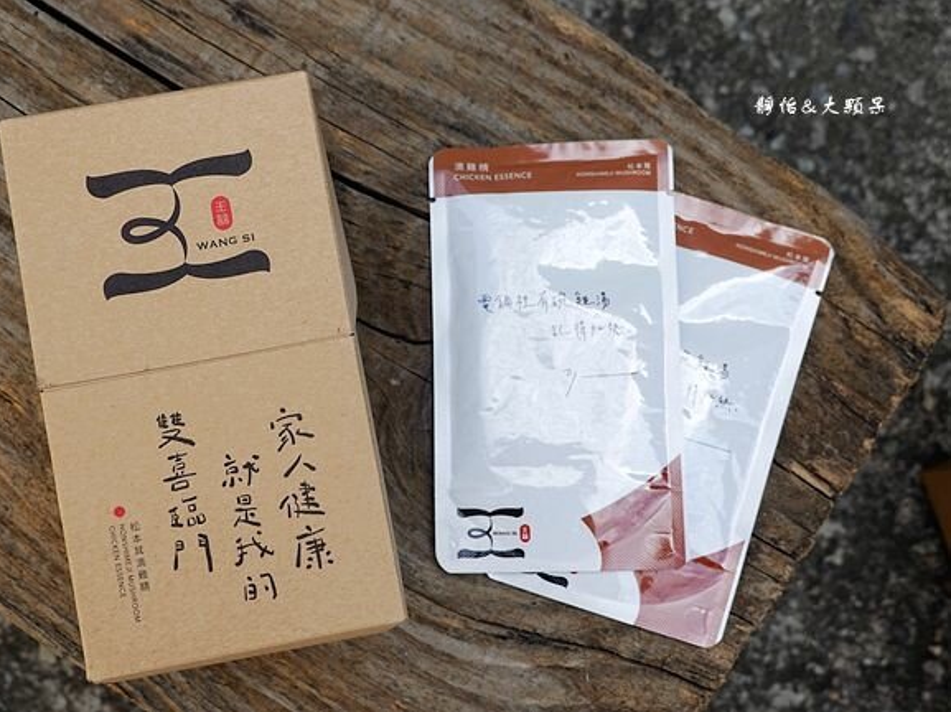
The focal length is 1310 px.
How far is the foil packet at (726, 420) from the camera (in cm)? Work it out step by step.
Endpoints: (734, 209), (603, 617)
Physical size ≈ 17.2 cm
Size in pixels = √((734 - 603)² + (617 - 209)²) = 429 px
Depth = focal length × physical size / size in pixels = 1310 × 17.2 / 429 = 52.5 cm
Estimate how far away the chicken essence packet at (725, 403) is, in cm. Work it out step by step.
Endpoints: (734, 209), (602, 617)
Physical size ≈ 17.2 cm
Size in pixels = √((734 - 602)² + (617 - 209)²) = 429 px
Depth = focal length × physical size / size in pixels = 1310 × 17.2 / 429 = 52.5 cm
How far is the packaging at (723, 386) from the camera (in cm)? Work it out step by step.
Endpoints: (734, 209), (603, 617)
Physical size ≈ 17.2 cm
Size in pixels = √((734 - 603)² + (617 - 209)²) = 429 px
Depth = focal length × physical size / size in pixels = 1310 × 17.2 / 429 = 52.5 cm
